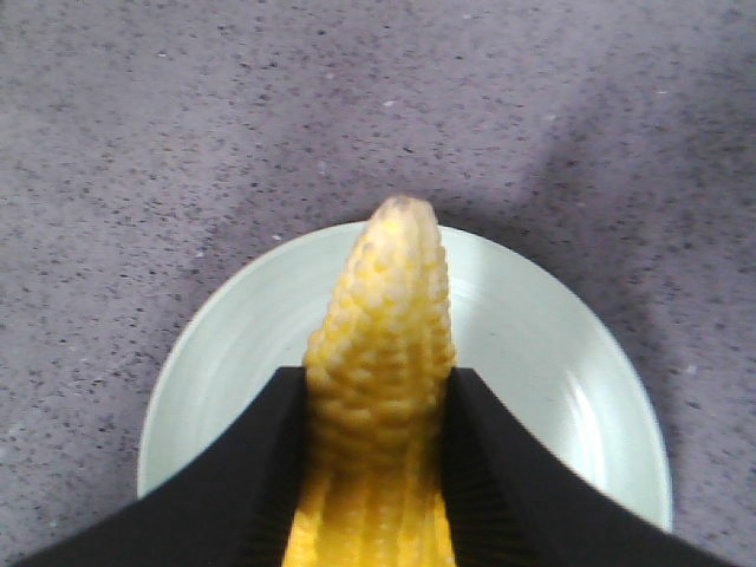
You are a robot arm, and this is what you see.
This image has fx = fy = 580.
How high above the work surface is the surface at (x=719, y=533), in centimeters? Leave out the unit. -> 0.0
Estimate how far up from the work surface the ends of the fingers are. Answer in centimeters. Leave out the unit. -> 12.1
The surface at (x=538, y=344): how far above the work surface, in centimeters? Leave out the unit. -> 1.8
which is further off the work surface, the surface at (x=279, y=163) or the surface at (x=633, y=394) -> surface at (x=633, y=394)
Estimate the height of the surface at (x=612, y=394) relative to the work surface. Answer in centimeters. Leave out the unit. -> 2.7
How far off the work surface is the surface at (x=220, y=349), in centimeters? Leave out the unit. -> 2.1
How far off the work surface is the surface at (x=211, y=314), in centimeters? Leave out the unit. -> 2.6
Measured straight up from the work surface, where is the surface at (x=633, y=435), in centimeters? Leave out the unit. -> 2.9
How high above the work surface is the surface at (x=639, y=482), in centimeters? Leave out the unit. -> 2.8
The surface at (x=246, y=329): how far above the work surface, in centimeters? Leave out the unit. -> 1.9
